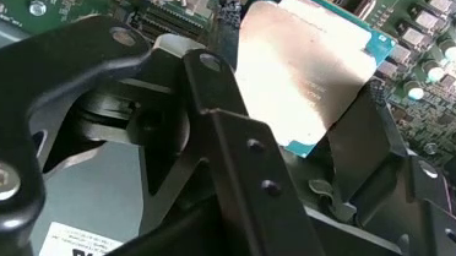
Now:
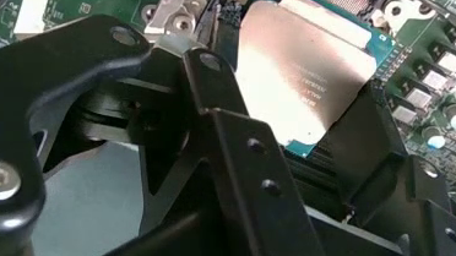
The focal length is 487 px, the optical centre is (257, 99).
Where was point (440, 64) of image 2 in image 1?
[417, 22]
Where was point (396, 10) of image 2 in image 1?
out of view
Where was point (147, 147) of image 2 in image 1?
on the gripper
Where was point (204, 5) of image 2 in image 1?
out of view
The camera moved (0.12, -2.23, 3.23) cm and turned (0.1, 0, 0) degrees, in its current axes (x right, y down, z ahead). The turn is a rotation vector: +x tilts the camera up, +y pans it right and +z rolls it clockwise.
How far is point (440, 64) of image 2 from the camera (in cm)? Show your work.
Match in image 1: (417, 22)
Lens distortion: small
With the camera's turn undone = (417, 22) rotated by (-0.1, 0, 0) degrees = (417, 23)
Shift in y = 23 - 64 = -41 px
Pixels from centre = 23 - 99 = -76 px
Depth = (focal length * move down - pixels from centre * move ahead) / shift = (487 * (-2.23) - (-76) * 3.23) / (-41) = (-1086.01 - (-245.48)) / (-41) = -840.53 / (-41) = 20.5 cm
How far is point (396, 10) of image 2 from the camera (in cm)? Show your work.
Match in image 1: out of view, so can't triangulate
Depth ≈ 18.9 cm
